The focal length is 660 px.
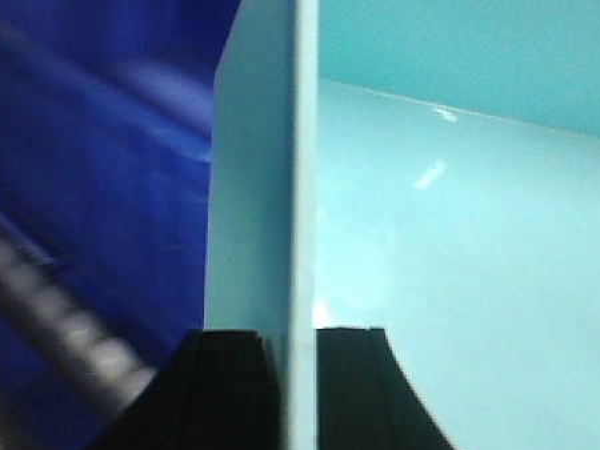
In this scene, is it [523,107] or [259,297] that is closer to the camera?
[259,297]

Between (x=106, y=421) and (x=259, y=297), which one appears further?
(x=106, y=421)

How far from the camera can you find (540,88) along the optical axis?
240 millimetres

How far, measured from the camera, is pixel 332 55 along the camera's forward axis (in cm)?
22.1

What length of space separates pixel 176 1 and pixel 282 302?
2.418ft

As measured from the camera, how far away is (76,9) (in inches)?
26.62

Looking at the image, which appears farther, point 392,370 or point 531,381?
point 531,381

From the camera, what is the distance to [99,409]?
0.433 meters

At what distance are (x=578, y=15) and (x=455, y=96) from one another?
0.046 meters

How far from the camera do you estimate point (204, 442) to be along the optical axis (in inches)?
3.26

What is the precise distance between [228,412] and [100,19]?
2.298 ft

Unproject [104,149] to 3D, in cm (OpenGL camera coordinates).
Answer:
(-12.3, 4.7, -41.0)

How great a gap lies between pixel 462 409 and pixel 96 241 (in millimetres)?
340

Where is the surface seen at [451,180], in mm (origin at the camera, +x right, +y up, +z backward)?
(50, 15, -222)

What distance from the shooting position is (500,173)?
23.3 centimetres

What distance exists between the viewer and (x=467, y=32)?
8.46 inches

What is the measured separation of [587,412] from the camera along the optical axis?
0.681ft

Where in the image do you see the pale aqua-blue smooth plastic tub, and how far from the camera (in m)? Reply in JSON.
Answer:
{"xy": [515, 280], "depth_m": 0.220}
